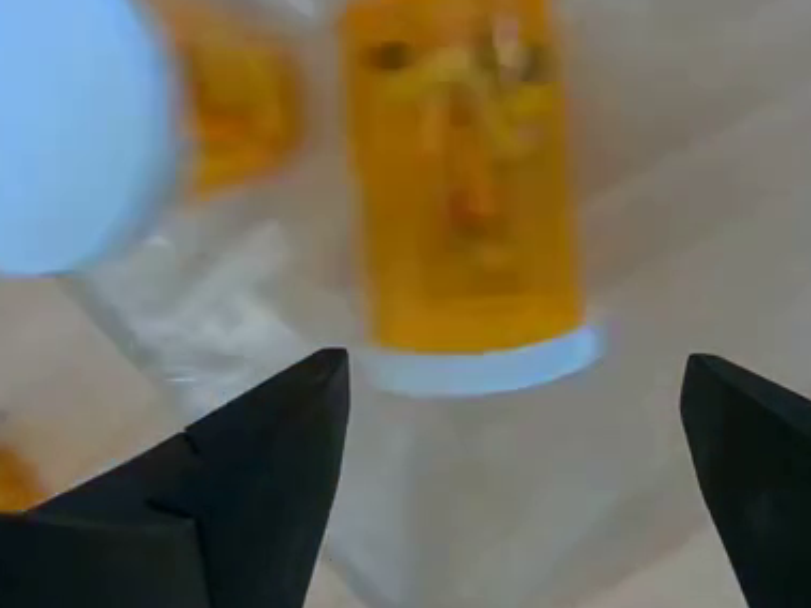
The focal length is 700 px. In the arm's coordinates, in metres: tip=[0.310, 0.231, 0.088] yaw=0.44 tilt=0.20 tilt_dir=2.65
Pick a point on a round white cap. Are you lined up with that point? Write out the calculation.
Round white cap: at (1, 78)
Spot straight below the gripper: (525, 331)
Offset right in the image ≈ -0.065 m
Offset up in the image ≈ 0.047 m
Image right, in the arm's axes = (cos(yaw), sin(yaw)) = (cos(0.44), sin(0.44)) = (0.905, 0.426)
Image up, in the arm's axes = (-sin(yaw), cos(yaw)) = (-0.426, 0.905)
Move = offset right × image right + offset up × image up = -0.065 × (0.905, 0.426) + 0.047 × (-0.426, 0.905) = (-0.079, 0.015) m
New position = tip + move = (0.310, 0.231) + (-0.079, 0.015) = (0.231, 0.246) m
Distance to move = √((-0.079)² + 0.015²) = 0.080 m
Lined up (within 0.02 m)? 0.080 ≥ 0.02, so no
